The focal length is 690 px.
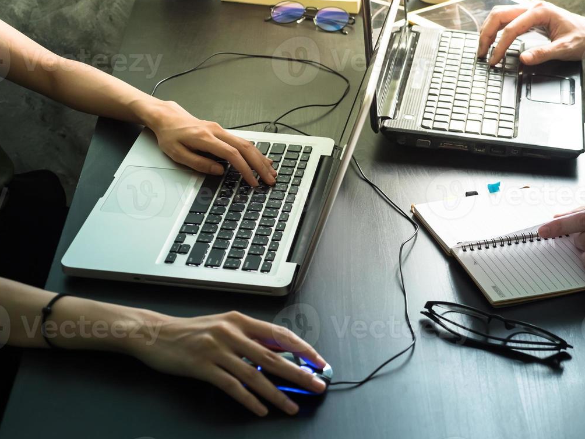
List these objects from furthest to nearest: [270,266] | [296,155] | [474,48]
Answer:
[474,48] → [296,155] → [270,266]

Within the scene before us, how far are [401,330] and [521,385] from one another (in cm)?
14

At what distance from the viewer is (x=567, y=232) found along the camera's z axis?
848 millimetres

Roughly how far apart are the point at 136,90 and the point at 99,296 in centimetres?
41

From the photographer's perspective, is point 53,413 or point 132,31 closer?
point 53,413

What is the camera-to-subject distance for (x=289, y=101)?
3.79ft

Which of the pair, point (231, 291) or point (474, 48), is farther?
point (474, 48)

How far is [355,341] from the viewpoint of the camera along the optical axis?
0.76 meters

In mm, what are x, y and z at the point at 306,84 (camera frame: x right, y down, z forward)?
(24, -235, 1203)

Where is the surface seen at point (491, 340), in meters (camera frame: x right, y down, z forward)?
(0.22, 0.13, 0.75)

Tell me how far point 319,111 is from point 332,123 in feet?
0.14

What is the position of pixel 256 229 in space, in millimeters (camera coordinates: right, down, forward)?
(-45, 12, 861)

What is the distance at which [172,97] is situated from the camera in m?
1.16

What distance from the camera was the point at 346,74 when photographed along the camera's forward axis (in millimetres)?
1221

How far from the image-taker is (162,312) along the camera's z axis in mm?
783

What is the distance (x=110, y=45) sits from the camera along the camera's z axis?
1.71 metres

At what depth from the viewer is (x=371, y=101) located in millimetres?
959

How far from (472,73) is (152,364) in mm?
748

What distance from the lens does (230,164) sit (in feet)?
3.20

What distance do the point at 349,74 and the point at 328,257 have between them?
0.47m

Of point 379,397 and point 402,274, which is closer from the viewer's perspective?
point 379,397

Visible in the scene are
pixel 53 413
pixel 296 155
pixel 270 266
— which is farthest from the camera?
pixel 296 155

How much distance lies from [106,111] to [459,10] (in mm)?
739
